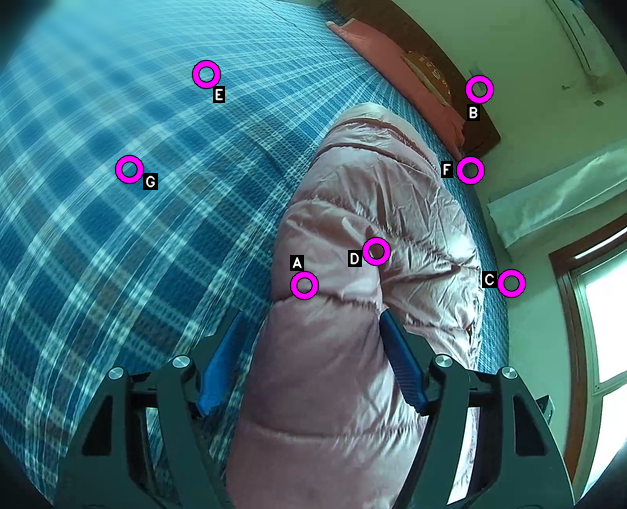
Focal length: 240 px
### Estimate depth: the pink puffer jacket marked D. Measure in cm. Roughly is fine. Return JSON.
{"estimate_cm": 12}

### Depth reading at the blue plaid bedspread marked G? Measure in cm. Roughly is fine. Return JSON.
{"estimate_cm": 11}

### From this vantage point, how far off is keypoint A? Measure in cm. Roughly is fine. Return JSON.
{"estimate_cm": 10}

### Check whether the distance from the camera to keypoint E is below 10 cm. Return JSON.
{"estimate": false}

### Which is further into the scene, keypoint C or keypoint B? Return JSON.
{"estimate": "keypoint B"}

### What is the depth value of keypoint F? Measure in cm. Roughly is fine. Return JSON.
{"estimate_cm": 142}

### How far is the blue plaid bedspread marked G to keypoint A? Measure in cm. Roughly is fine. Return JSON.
{"estimate_cm": 12}

